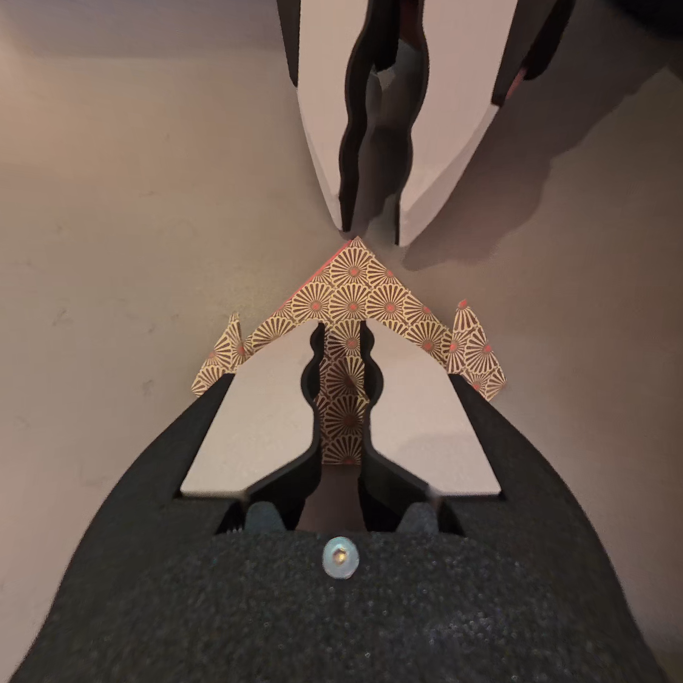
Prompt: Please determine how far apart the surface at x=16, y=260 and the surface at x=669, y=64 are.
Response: 36.3 cm

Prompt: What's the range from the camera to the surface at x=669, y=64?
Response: 16.7 cm

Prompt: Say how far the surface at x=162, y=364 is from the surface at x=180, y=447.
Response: 9.0 cm

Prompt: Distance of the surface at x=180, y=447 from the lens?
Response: 7.2 cm

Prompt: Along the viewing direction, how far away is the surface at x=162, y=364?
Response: 14.6 cm

